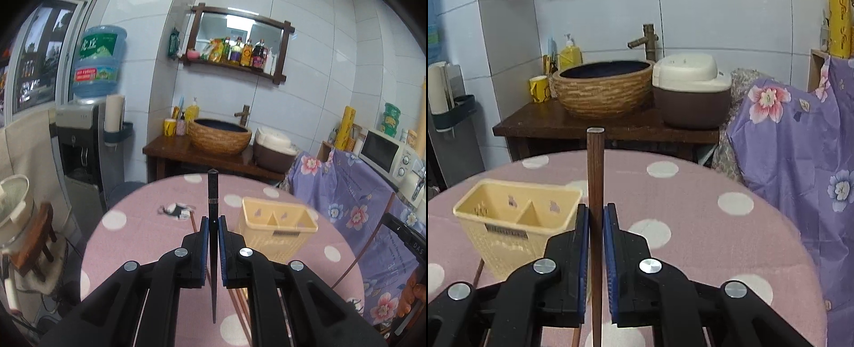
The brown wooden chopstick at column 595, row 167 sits 12.0 centimetres from the camera.
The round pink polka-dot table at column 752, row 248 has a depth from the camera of 40.5 centimetres.
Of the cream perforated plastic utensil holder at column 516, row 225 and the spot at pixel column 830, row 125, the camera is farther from the spot at pixel column 830, row 125.
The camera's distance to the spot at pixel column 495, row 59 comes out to 87.8 centimetres.
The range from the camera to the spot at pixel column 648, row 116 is 89.3 centimetres.
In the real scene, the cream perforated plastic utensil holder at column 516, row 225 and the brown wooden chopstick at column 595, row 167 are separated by 17.0 centimetres, point to point.
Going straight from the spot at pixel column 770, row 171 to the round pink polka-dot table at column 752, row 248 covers 38.5 centimetres.
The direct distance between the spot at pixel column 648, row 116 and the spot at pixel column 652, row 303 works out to 85.1 centimetres.
